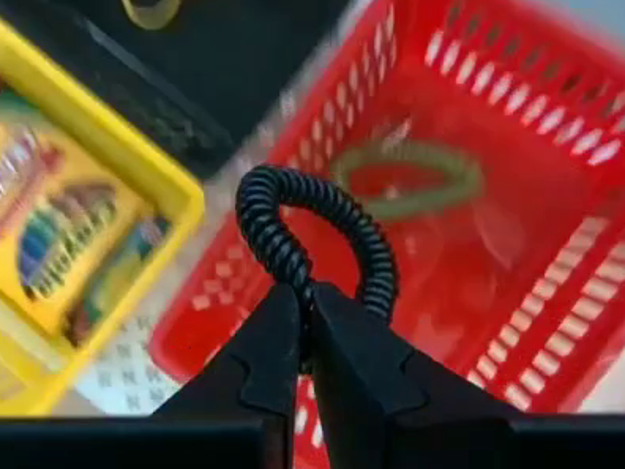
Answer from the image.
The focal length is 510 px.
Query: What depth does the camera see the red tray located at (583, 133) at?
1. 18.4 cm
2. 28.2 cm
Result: 1.
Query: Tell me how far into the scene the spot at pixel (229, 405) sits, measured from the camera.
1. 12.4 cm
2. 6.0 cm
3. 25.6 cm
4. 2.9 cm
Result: 2.
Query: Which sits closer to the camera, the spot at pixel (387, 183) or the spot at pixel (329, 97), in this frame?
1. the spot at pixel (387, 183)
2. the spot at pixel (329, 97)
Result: 2.
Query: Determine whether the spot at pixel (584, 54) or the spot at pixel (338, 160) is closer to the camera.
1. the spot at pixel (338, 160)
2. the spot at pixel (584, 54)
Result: 2.
